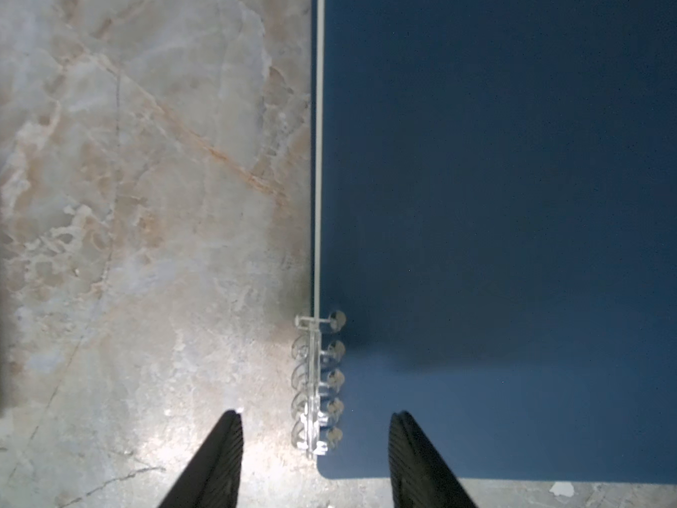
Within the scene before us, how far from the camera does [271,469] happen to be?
0.128 meters

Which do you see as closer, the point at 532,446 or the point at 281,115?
the point at 281,115

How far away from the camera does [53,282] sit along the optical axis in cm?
10.9

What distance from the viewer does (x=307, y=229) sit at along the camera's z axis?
0.113 m

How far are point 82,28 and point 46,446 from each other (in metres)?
0.138

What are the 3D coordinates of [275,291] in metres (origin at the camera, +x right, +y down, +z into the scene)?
(-0.022, 0.012, 0.116)

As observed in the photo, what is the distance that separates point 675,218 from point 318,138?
11.5 centimetres

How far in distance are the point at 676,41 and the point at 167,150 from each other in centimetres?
16.0

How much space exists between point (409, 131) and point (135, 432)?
0.453ft

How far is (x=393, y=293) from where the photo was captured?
113 mm

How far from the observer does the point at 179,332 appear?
0.116 meters

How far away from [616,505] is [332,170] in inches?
6.46

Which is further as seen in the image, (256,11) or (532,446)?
(532,446)

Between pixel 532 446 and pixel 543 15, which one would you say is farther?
pixel 532 446

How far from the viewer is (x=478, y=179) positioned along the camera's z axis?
0.358ft

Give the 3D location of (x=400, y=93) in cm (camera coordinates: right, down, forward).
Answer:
(1.9, -4.6, 10.4)

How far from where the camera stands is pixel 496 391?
122mm

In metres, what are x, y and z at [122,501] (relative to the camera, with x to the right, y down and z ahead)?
(-0.083, 0.088, 0.125)

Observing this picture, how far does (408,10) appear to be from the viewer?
101mm

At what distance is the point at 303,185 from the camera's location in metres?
0.111

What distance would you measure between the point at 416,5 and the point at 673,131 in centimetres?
8.6
